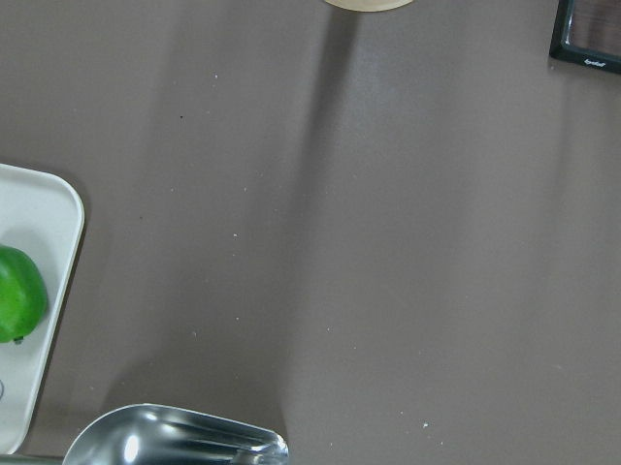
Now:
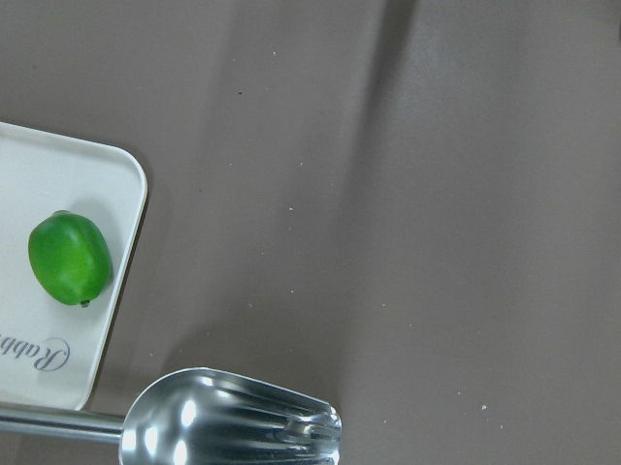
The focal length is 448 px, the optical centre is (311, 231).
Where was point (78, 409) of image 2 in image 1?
[12, 452]
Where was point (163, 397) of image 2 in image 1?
[104, 434]
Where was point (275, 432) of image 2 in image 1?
[224, 463]
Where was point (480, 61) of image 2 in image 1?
[419, 88]
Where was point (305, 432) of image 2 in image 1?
[254, 462]
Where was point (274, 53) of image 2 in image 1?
[215, 76]
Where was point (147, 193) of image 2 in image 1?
[84, 221]
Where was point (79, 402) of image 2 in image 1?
[13, 444]
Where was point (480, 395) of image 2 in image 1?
[422, 414]
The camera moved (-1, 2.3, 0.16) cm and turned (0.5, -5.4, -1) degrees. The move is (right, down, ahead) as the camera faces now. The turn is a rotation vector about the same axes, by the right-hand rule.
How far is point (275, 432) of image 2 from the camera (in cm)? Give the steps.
In image 1: (224, 463)
Lens distortion: small
With the camera's turn undone = (224, 463) rotated by (-0.5, 5.4, 1) degrees = (263, 463)
Parallax in y = 463 - 432 = 31 px
Pixels from centre = 463 - 231 = 232 px
Depth = (focal length * move down - pixels from centre * move ahead) / parallax = (448 * 2.3 - 232 * 0.16) / 31 = (1030.4 - 37.12) / 31 = 993.28 / 31 = 32.0 cm
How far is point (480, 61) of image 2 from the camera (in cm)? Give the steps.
In image 1: (419, 88)
Lens distortion: small
With the camera's turn undone = (419, 88) rotated by (-0.5, 5.4, 1) degrees = (467, 91)
Parallax in y = 91 - 61 = 30 px
Pixels from centre = 91 - 231 = -140 px
Depth = (focal length * move down - pixels from centre * move ahead) / parallax = (448 * 2.3 - (-140) * 0.16) / 30 = (1030.4 - (-22.4)) / 30 = 1052.8 / 30 = 35.1 cm
